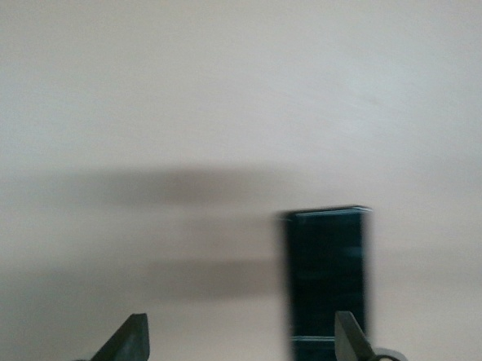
**What is the up/down distance the TCP must travel in the tool frame to align with the small black phone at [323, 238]?**
2.0 cm up

**Relative to the TCP, is the small black phone off to the right?**
Yes

**Quick check: fingertips to the small black phone, along the approach axis, how far?**
10.6 cm

